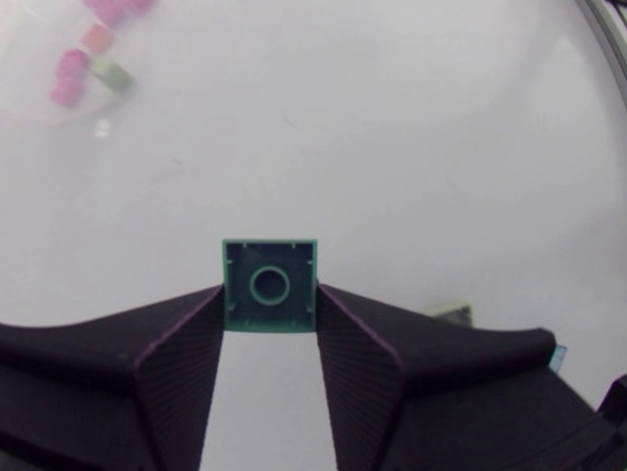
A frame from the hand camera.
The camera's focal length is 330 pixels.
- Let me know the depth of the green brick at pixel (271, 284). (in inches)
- Around 4.3 in.
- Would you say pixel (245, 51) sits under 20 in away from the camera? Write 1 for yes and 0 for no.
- 1
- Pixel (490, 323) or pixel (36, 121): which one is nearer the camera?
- Pixel (490, 323), it seems.
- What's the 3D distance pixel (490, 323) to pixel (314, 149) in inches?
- Straight line: 6.6 in.
